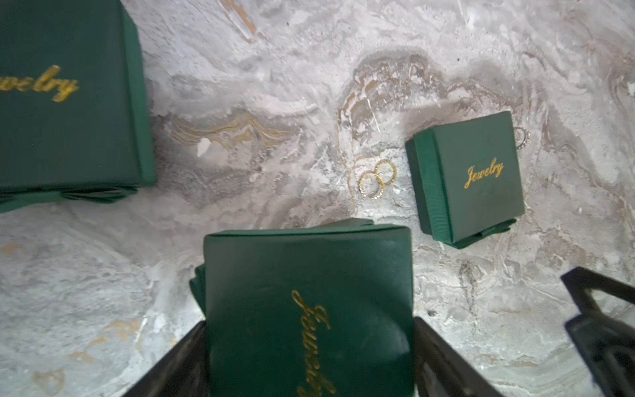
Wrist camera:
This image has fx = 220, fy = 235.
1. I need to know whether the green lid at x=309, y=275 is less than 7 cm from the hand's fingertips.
yes
